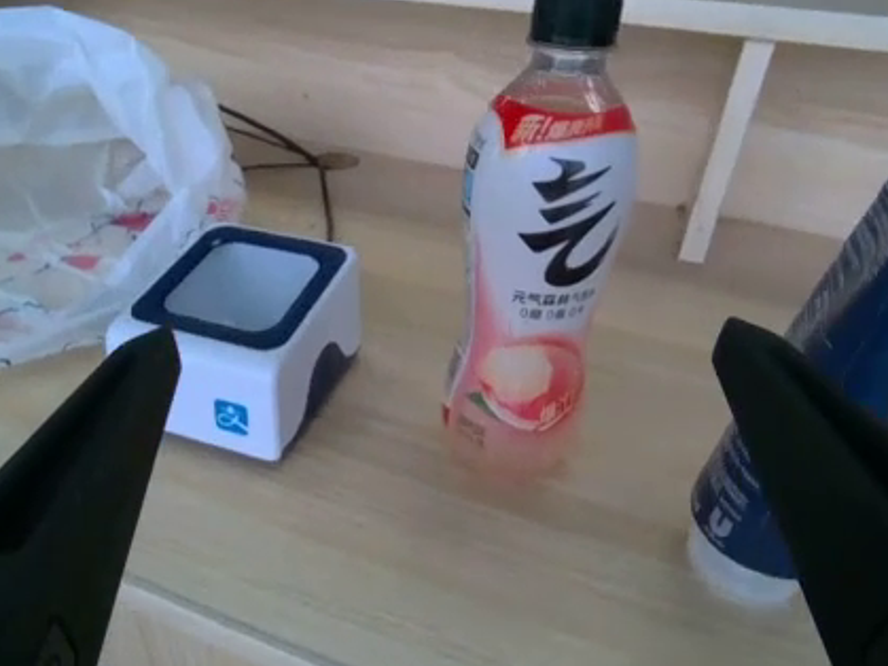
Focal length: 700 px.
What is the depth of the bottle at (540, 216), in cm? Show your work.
Real size ≈ 6.0 cm
Edges: (464, 209), (626, 224)
Size in the image = √((626 - 464)² + (224 - 209)²) = 163 px
Depth = focal length × real size / size in the image = 700 × 6.0 / 163 = 25.8 cm
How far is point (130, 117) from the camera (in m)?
0.54
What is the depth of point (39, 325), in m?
0.41
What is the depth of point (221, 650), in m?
0.28
